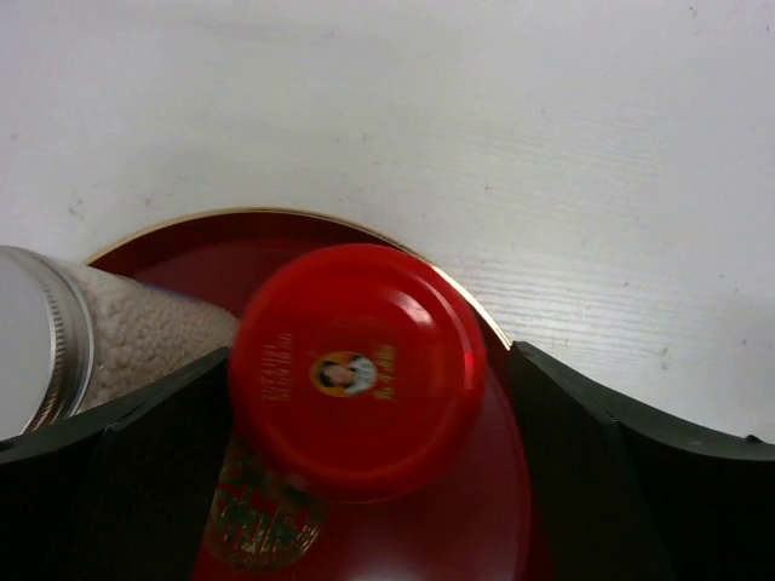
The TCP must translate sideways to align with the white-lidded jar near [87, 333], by 70 mm to the left.
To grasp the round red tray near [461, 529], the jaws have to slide right.
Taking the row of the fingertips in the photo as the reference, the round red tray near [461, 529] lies below it.
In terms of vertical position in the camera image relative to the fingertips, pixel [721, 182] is further up.
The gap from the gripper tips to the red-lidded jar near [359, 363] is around 29 mm.
